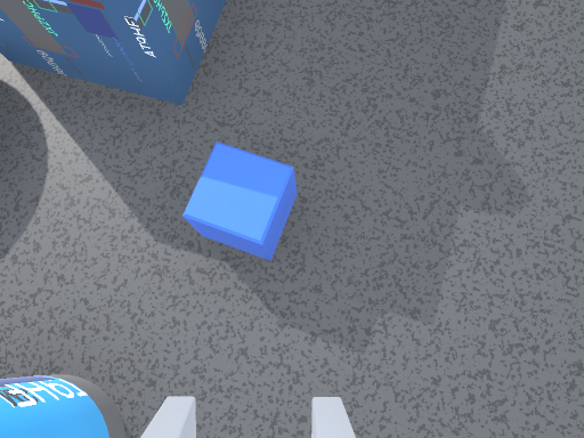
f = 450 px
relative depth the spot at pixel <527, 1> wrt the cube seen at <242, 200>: 5.9cm.
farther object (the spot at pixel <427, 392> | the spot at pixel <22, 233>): The spot at pixel <22, 233>.
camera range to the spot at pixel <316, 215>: 21.3cm.
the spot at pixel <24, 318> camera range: 20.7cm.
